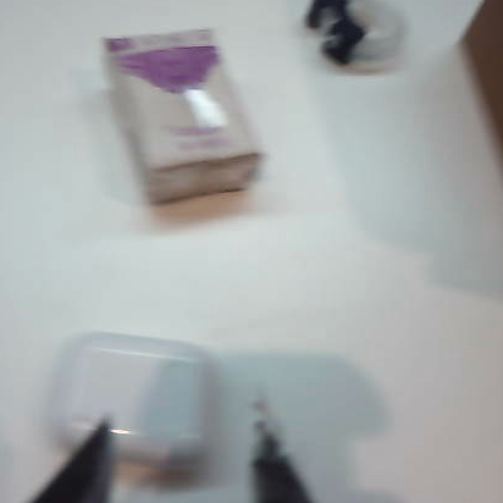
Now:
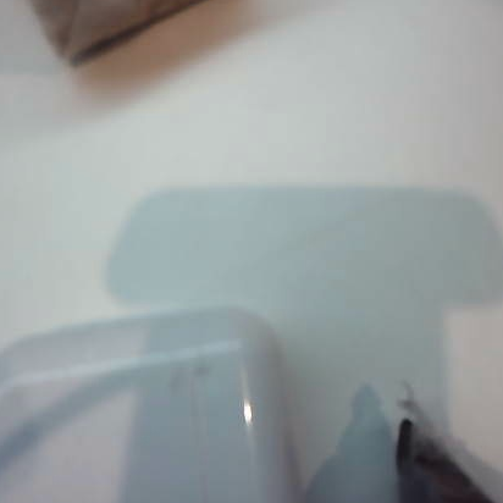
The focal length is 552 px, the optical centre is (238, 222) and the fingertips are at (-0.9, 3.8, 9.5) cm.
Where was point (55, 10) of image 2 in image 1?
[153, 184]
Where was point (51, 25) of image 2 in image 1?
[148, 188]
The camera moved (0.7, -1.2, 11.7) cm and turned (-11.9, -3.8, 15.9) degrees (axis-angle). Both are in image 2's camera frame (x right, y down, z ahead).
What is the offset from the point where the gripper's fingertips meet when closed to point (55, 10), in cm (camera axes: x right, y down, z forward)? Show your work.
In image 1: (153, 184)
Lens distortion: small
With the camera's turn undone = (153, 184) rotated by (11.9, 3.8, -15.9) degrees = (164, 88)
Parallax in x = 164 − 55 = 109 px
Pixels from centre = 164 − 238 = -74 px
Depth = (focal length × move right − pixels from centre × move ahead) / parallax = (552 × 0.7 − (-74) × 11.7) / 109 = (386.4 − (-865.8)) / 109 = 1252.2 / 109 = 11.5 cm
Right of the camera = (x − centre x) × depth / focal length = (55 − 238) × 11.5 / 552 = -3.8 cm
Down from the camera = (y − centre y) × depth / focal length = (10 − 222) × 11.5 / 552 = -4.4 cm
Offset = (right, down, depth) − fingertips = (-3.8, -4.4, 11.5) − (-0.9, 3.8, 9.5) = (-2.9, -8.2, 2.0) cm
Between the fingers? no
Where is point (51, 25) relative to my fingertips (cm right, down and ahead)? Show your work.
In image 1: (148, 188)
Lens distortion: small
With the camera's turn undone = (148, 188) rotated by (11.9, 3.8, -15.9) degrees = (161, 94)
Parallax in x = 161 − 51 = 110 px
Pixels from centre = 161 − 238 = -77 px
Depth = (focal length × move right − pixels from centre × move ahead) / parallax = (552 × 0.7 − (-77) × 11.7) / 110 = (386.4 − (-900.9)) / 110 = 1287.3 / 110 = 11.7 cm
Right of the camera = (x − centre x) × depth / focal length = (51 − 238) × 11.7 / 552 = -4.0 cm
Down from the camera = (y − centre y) × depth / focal length = (25 − 222) × 11.7 / 552 = -4.2 cm
Offset = (right, down, depth) − fingertips = (-4.0, -4.2, 11.7) − (-0.9, 3.8, 9.5) = (-3.1, -8.0, 2.2) cm
Between the fingers? no
